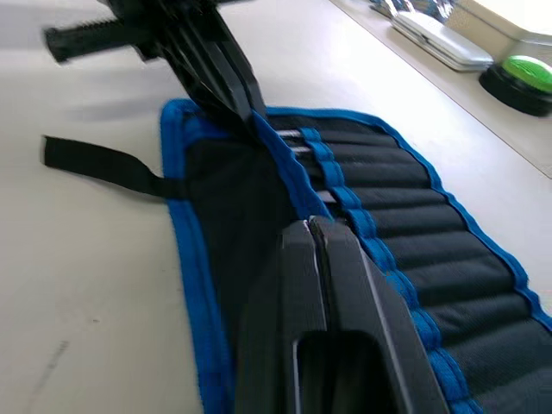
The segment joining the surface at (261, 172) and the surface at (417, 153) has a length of 12.0 cm.
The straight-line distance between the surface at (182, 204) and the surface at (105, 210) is 3.1 cm.
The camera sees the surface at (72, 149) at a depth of 15.4 cm.
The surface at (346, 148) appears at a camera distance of 20.0 cm.
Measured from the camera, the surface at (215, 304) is 12.3 cm away.
